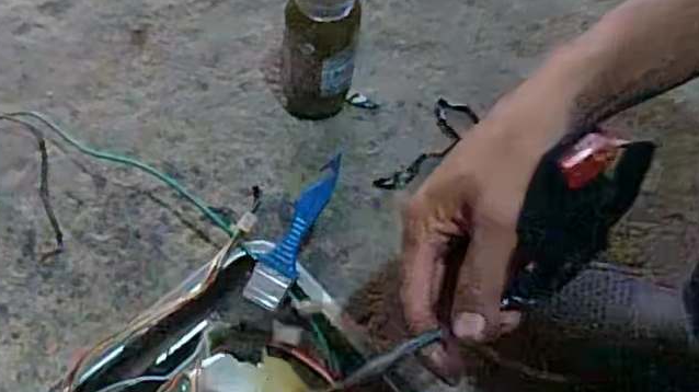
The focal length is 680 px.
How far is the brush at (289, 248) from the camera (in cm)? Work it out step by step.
Edges: (336, 157), (259, 308)
Real size across the line of sight ≈ 13.8 cm
Apparent size = √((336 − 259)² + (308 − 157)²) = 169 px
Depth = focal length × real size ÷ apparent size = 680 × 13.8 ÷ 169 = 55.5 cm
